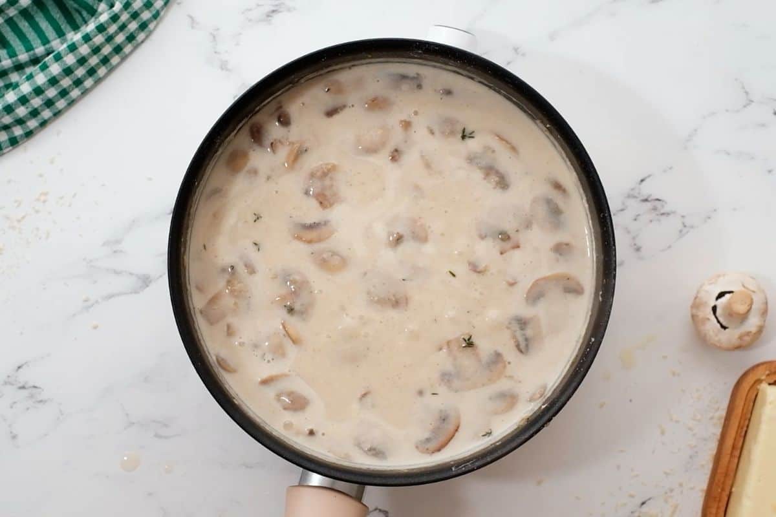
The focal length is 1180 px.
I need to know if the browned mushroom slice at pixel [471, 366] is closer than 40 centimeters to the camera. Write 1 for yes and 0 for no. 0
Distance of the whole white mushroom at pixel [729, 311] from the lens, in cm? 64.8
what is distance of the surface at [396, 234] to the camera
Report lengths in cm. 60.6
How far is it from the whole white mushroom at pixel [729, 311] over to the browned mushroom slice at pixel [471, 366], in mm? 152
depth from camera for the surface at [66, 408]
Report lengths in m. 0.679
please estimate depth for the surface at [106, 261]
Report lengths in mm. 675
